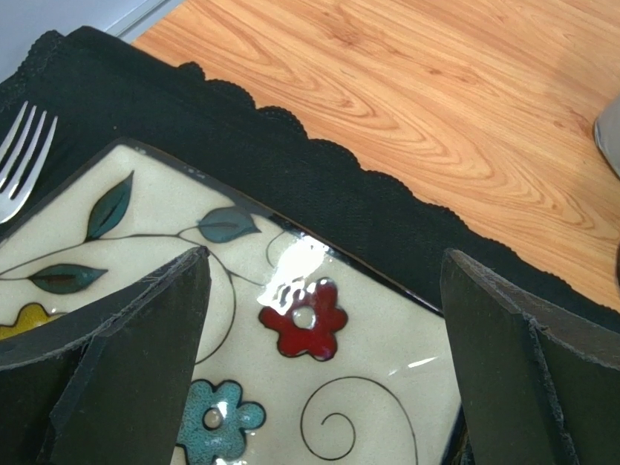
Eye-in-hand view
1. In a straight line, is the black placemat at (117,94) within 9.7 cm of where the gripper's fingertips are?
nope
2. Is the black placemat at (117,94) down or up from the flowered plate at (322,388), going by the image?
up
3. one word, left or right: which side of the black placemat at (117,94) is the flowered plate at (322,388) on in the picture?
right
